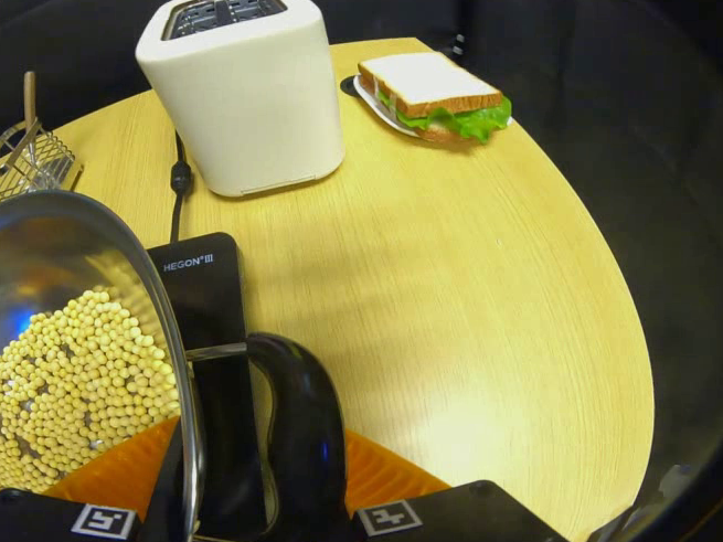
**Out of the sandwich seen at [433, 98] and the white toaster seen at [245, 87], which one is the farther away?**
sandwich

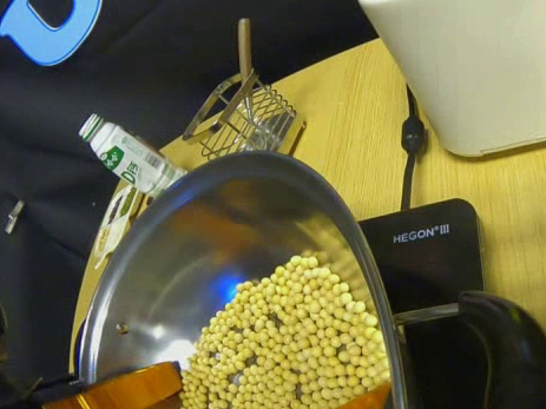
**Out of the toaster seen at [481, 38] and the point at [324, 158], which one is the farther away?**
point at [324, 158]

